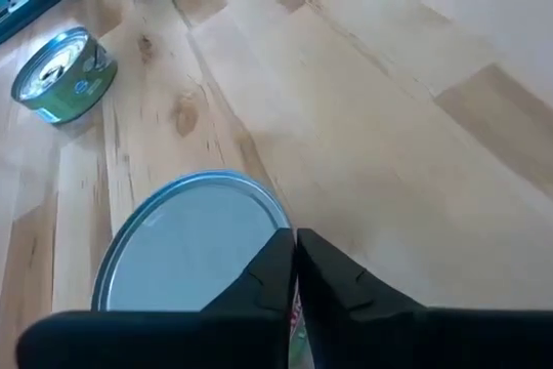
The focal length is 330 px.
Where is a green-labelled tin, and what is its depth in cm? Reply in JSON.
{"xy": [64, 80], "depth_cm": 25.8}
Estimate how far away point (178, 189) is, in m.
0.153
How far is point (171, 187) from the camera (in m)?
0.154
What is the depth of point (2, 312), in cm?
19.9
